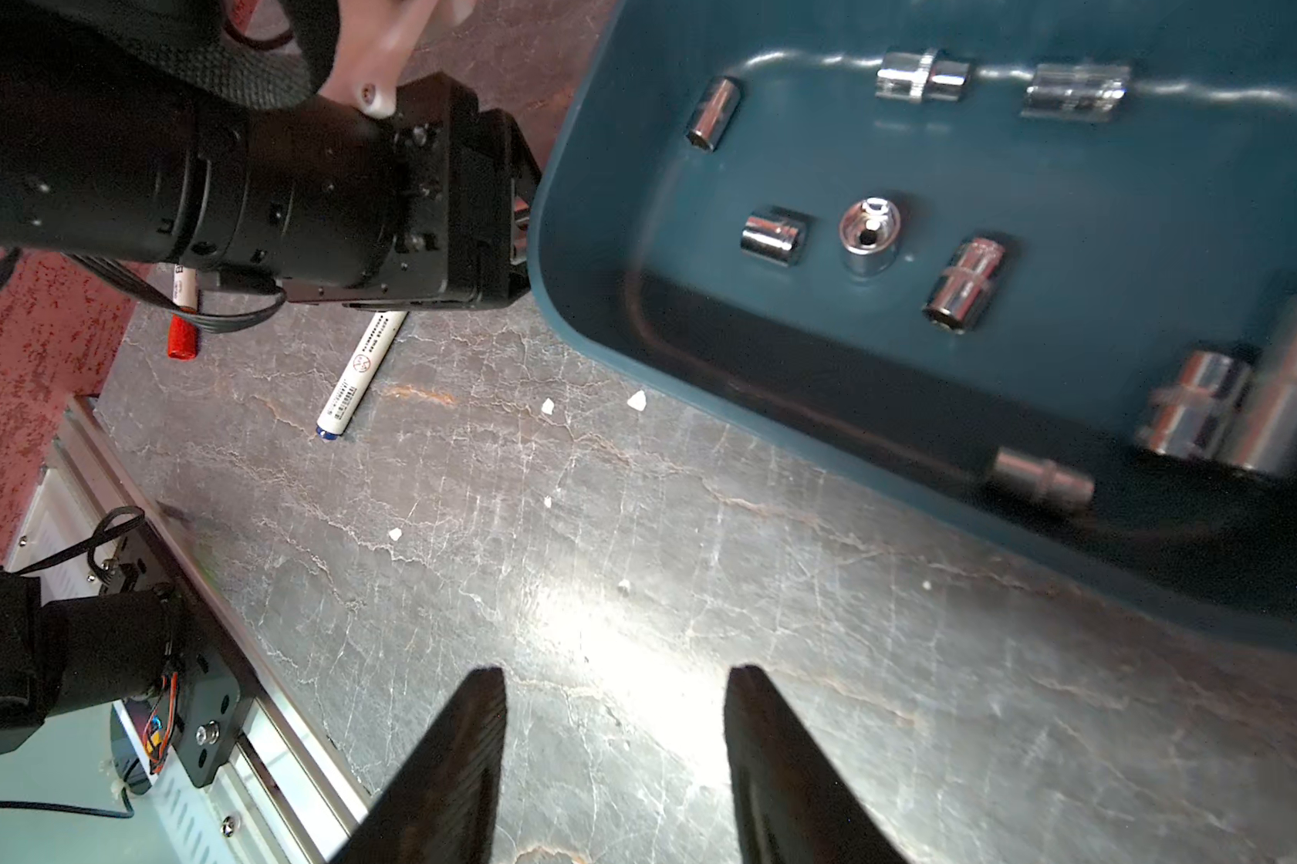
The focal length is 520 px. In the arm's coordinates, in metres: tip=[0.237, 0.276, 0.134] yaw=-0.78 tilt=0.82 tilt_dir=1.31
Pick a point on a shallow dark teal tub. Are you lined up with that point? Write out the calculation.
Shallow dark teal tub: pixel (1173, 214)
Going straight down, the gripper lands at: (757, 613)
Gap right in the picture ≈ 0.135 m
Gap up in the picture ≈ 0.121 m
Picture right, in the arm's axes = (cos(yaw), sin(yaw)) = (cos(-0.78), sin(-0.78)) = (0.711, -0.703)
Picture up, in the arm's axes = (-sin(yaw), cos(yaw)) = (0.703, 0.711)
Move = gap right * picture right + gap up * picture up = 0.135 * (0.711, -0.703) + 0.121 * (0.703, 0.711) = (0.181, -0.009) m
Goal = tip + move = (0.237, 0.276) + (0.181, -0.009) = (0.418, 0.267) m
Distance to move = sqrt(0.181^2 + (-0.009)^2) = 0.181 m
Lined up (within 0.02 m)? 0.181 >= 0.02, so no
